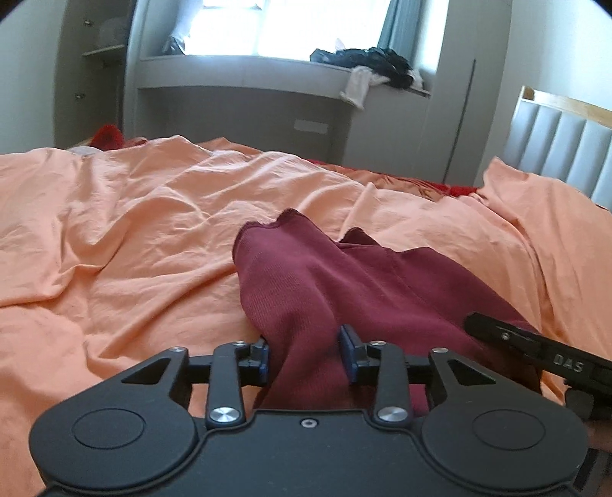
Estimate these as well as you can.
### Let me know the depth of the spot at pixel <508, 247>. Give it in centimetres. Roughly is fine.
The depth is 39cm.

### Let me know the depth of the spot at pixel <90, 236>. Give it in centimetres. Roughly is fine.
The depth is 32cm.

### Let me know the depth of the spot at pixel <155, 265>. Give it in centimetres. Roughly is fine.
The depth is 30cm.

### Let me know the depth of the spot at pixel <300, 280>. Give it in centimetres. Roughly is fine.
The depth is 16cm.

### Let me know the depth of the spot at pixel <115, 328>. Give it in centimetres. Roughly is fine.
The depth is 21cm.

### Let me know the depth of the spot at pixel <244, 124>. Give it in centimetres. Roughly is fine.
The depth is 200cm.

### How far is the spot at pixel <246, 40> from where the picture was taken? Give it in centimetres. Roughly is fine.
It's 172cm away.

